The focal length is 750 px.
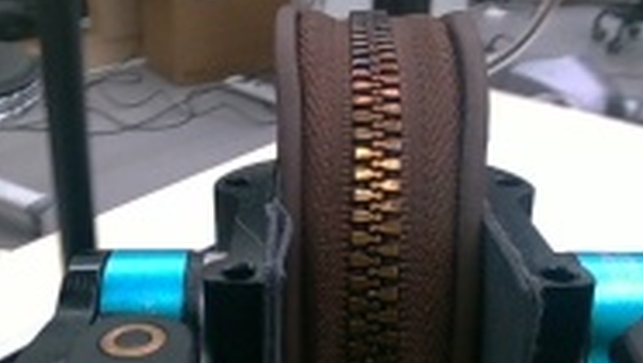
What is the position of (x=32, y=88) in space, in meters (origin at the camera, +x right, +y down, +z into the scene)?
(-0.387, -0.124, 1.001)

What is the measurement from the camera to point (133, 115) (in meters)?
2.320

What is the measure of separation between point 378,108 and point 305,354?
0.032 metres

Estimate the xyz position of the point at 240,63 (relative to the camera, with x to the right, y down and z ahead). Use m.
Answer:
(-0.289, -0.412, 2.672)

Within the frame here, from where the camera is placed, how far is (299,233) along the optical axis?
0.092 meters

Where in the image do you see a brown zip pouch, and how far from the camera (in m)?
(371, 326), 0.092 m

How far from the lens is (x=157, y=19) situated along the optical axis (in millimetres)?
2578

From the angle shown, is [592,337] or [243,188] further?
[243,188]

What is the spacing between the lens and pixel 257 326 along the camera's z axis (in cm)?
8.1

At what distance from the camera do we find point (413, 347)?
0.092 m

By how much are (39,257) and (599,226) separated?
290 millimetres

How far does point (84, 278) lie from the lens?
9.4 centimetres

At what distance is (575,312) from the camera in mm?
79

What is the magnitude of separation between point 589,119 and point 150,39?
2.305m

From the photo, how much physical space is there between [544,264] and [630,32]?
3.467 m

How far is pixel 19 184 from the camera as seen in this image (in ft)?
5.893
